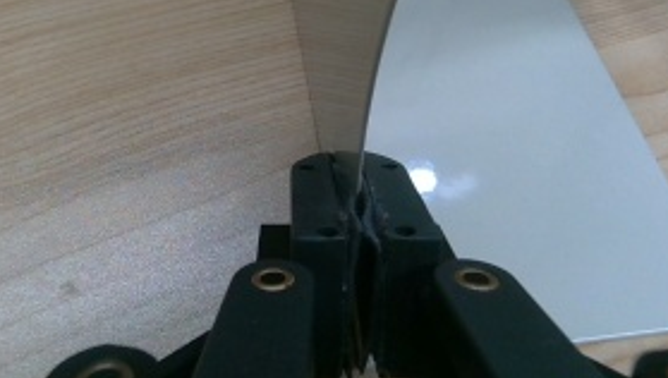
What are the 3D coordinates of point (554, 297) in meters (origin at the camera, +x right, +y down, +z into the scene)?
(0.047, 0.023, 0.116)

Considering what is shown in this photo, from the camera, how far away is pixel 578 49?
15.5 cm

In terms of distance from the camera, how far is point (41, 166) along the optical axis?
0.364 feet

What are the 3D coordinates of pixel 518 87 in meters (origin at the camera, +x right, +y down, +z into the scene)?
(0.050, -0.028, 0.144)

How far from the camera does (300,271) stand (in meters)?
0.072

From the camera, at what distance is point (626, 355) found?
0.352 feet

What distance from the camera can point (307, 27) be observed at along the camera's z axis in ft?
0.404

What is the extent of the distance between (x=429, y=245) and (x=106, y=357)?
0.146ft

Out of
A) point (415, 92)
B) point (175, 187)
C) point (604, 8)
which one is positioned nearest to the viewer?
point (175, 187)

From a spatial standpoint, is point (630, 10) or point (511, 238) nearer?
point (511, 238)

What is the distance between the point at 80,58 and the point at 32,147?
2.8 cm

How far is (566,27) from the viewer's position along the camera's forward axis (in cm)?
15.9

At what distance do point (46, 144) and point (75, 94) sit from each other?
15 millimetres

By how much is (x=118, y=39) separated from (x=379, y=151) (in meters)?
0.075

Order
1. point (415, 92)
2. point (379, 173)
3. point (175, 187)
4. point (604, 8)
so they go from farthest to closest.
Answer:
1. point (604, 8)
2. point (415, 92)
3. point (175, 187)
4. point (379, 173)

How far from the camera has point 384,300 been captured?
0.077 metres

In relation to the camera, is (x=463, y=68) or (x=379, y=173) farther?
(x=463, y=68)

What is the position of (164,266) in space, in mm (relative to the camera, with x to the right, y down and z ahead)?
(-35, 16, 105)

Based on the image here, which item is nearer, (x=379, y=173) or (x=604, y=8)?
(x=379, y=173)

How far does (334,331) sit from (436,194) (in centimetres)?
5.6

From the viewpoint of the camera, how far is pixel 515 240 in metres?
0.121

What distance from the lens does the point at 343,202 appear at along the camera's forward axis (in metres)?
0.089

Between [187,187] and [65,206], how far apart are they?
0.026 m
